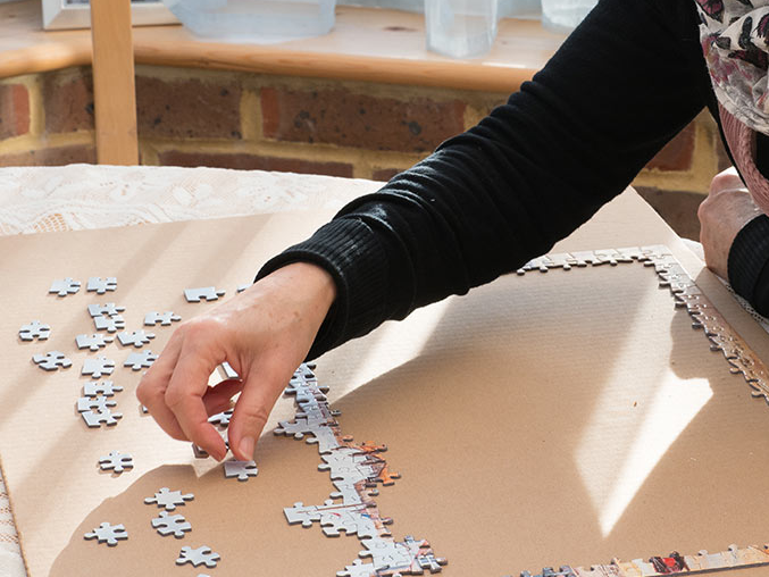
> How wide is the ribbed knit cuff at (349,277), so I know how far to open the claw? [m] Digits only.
0.09
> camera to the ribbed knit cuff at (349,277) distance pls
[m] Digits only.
1.34
